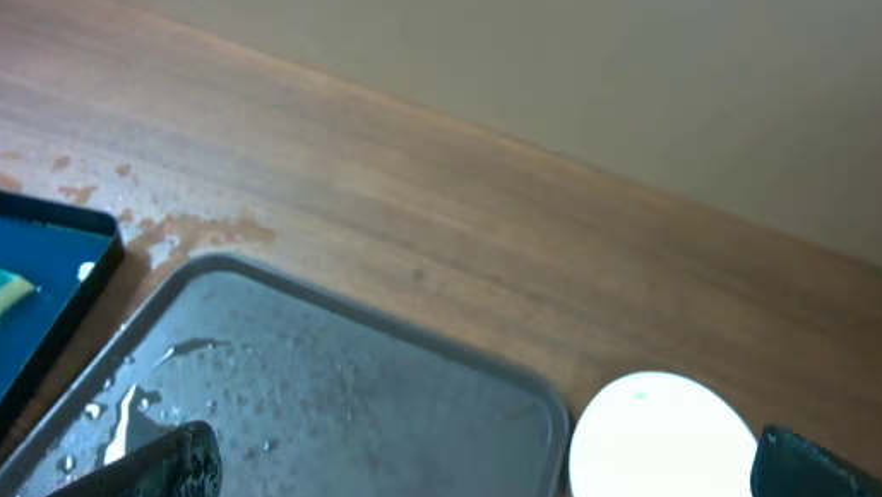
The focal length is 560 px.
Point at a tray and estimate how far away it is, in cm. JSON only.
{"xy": [394, 437], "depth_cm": 48.9}
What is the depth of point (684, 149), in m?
0.680
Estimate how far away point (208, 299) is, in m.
0.537
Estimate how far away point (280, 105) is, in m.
0.716
